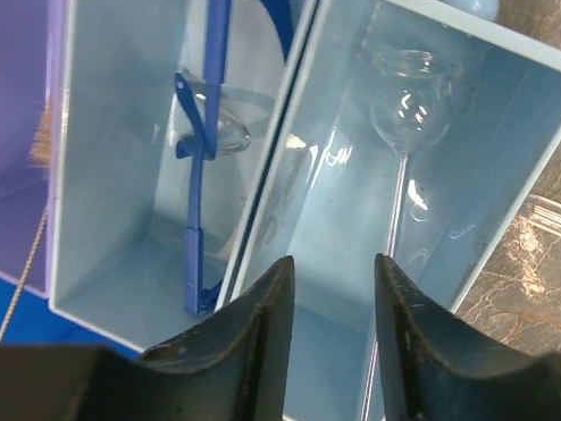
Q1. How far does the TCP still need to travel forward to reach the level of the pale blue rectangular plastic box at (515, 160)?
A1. Around 2.1 cm forward.

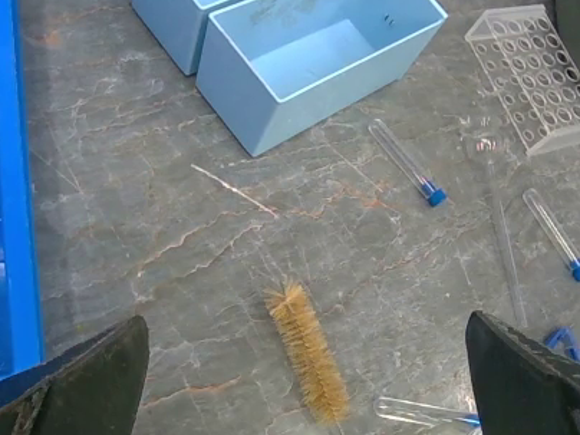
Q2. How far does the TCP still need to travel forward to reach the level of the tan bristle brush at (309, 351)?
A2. Around 9.9 cm forward.

